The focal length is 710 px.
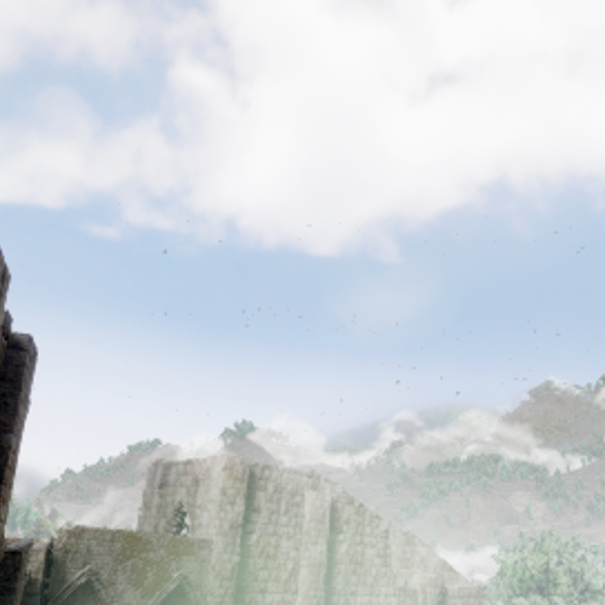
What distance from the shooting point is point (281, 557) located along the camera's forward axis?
30758mm

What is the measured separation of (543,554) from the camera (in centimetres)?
4781

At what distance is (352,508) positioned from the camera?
113 feet

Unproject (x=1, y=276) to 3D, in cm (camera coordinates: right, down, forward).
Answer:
(-458, -29, 1157)

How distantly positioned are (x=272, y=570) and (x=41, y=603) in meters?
10.5

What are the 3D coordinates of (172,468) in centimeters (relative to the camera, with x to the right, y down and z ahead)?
(-581, 784, 3274)

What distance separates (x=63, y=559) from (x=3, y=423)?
37.2 ft

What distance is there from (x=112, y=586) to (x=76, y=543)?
2107 millimetres

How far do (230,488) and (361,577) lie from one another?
9.37 meters

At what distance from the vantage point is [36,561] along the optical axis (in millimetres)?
22509

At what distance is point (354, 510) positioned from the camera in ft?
113

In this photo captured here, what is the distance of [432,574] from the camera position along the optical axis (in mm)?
36986

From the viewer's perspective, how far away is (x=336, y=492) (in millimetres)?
33856

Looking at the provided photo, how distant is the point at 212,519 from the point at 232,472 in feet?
6.74

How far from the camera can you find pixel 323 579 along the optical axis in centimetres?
3159

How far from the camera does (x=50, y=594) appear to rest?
75.4 feet

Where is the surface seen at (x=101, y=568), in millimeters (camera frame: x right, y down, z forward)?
(-6835, 9347, 24497)
